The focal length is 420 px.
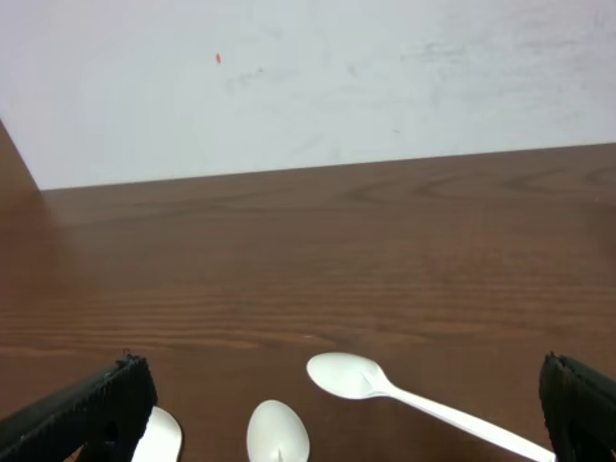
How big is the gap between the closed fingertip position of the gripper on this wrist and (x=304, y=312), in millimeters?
268

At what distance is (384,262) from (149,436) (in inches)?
9.48

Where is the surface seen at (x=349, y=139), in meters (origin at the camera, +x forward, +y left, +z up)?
(0.594, -0.061, 0.131)

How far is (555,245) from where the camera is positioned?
383mm

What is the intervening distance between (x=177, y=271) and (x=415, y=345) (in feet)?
0.850

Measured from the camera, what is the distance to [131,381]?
0.091m

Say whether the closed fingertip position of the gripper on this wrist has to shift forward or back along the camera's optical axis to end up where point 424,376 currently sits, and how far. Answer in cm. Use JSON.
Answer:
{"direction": "forward", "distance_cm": 19.1}

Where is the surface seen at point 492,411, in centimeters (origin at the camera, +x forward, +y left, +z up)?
(25.5, -11.7, -11.5)

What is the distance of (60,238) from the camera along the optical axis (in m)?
0.551

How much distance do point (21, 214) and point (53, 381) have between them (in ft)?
1.281

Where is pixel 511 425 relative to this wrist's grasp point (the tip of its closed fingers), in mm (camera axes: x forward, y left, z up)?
(150, -118, -86)

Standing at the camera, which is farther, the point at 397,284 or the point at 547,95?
the point at 547,95

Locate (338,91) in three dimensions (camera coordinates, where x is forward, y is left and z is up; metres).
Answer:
(0.561, -0.042, 0.188)

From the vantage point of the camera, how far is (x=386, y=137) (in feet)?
1.920

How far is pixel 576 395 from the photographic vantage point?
7.6 cm

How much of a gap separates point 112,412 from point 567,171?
566 mm

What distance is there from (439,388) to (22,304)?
40.9 centimetres

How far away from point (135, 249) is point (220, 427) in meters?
0.283

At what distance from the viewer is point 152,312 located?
0.394 m

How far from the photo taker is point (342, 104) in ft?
1.869

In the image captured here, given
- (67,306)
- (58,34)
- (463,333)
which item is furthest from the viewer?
(58,34)

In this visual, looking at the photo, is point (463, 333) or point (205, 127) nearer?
point (463, 333)

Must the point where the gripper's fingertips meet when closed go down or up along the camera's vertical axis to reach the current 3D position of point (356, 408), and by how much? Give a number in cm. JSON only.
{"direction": "down", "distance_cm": 8.4}

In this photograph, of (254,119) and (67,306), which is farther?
(254,119)

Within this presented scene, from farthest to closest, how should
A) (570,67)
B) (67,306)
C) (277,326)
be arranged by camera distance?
1. (570,67)
2. (67,306)
3. (277,326)

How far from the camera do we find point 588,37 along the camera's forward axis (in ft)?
1.581

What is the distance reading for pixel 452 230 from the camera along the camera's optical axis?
433mm
